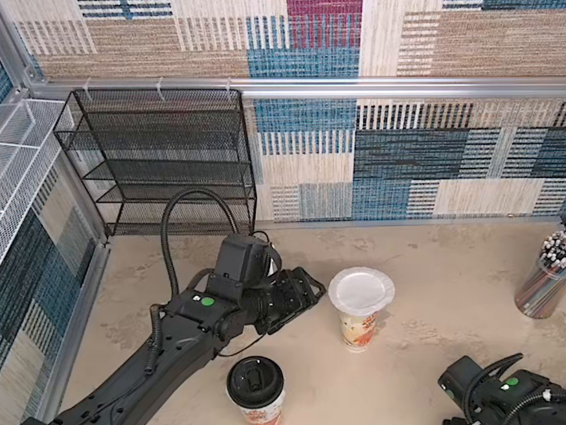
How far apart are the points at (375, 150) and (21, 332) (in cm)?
81.7
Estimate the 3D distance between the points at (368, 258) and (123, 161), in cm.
60.3
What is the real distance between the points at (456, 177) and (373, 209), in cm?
21.6
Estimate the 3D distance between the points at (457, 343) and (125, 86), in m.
0.827
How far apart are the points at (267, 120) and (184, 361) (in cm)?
66.0
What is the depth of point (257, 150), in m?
1.111
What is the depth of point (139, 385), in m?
0.497
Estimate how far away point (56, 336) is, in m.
1.070
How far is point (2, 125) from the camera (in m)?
0.858
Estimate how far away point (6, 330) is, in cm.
89.4
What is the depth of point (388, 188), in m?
1.206
